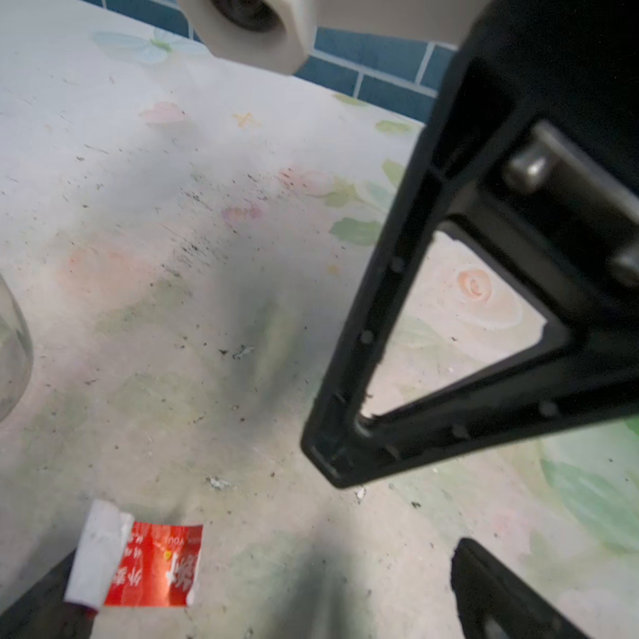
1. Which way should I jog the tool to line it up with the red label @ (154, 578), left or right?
Easy: left.
